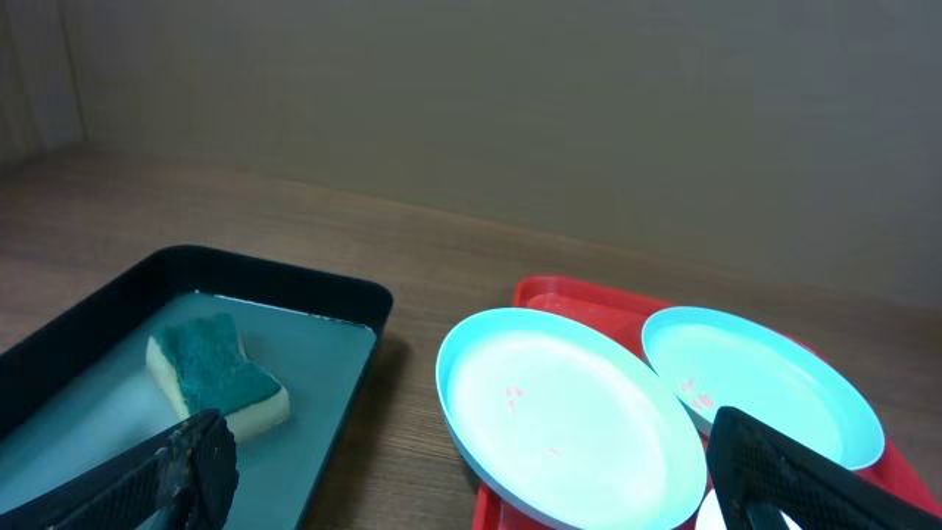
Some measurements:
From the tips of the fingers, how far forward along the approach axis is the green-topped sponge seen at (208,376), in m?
approximately 0.151m
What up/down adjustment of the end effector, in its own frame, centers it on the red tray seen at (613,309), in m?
down 0.180m
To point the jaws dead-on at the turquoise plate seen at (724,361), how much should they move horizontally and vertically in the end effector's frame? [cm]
right 23.5cm, then down 20.2cm
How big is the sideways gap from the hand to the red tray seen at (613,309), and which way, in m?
right 0.143m
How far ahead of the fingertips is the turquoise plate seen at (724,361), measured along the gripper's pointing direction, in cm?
approximately 28.8cm
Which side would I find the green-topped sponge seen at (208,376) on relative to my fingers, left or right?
left
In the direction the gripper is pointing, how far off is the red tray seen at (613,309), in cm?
approximately 34.5cm
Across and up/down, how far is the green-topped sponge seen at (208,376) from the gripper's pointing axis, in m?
left 0.155m, then down 0.109m
